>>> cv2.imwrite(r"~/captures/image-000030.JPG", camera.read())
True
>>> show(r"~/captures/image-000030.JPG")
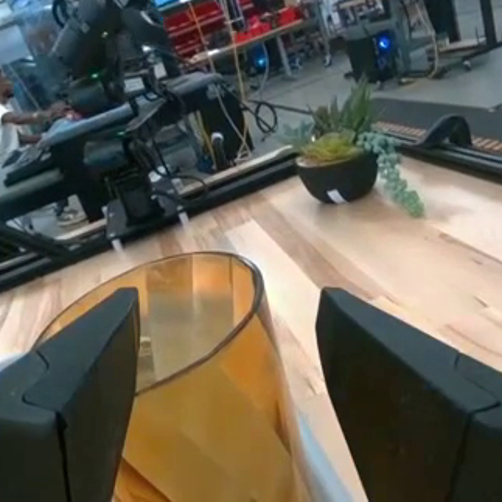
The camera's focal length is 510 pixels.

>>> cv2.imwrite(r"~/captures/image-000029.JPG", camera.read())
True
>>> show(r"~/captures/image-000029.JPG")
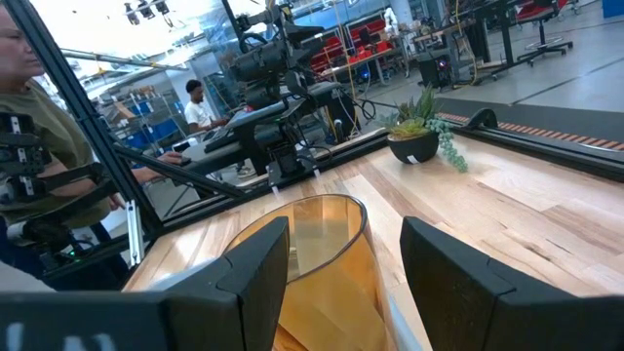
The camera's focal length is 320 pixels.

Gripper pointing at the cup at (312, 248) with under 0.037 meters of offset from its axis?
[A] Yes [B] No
[B] No

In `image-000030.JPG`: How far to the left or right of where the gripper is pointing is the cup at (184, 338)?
Left: 0.009 meters.

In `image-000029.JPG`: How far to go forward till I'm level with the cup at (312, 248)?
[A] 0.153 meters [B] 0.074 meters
[B] 0.074 meters

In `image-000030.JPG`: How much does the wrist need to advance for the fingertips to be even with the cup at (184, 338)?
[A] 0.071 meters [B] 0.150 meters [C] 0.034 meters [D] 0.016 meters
[A] 0.071 meters

